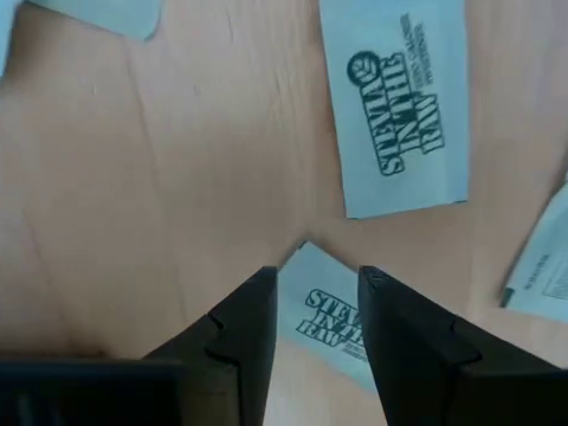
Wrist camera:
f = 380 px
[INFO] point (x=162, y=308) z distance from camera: 12.9 cm.
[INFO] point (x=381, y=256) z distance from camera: 11.9 cm.
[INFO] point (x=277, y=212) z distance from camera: 11.5 cm.
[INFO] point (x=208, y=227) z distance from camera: 11.8 cm.
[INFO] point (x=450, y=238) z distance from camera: 11.6 cm.
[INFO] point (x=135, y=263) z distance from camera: 12.4 cm.
